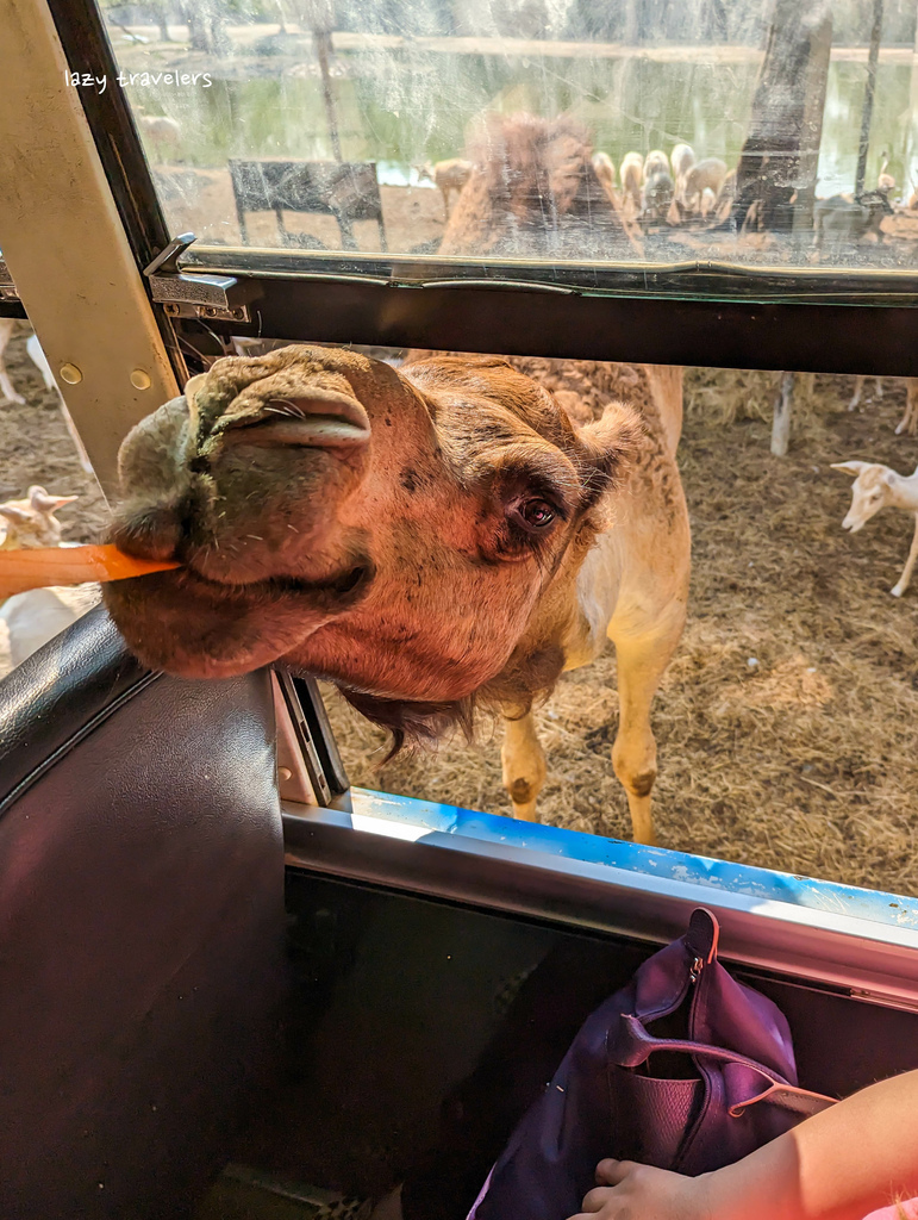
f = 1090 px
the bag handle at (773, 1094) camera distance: 0.695 m.
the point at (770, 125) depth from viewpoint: 0.645 m.
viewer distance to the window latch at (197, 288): 0.727 m.
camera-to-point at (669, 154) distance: 0.690 m.
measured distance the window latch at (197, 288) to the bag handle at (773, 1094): 0.642 m.
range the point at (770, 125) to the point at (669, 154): 0.068 m.
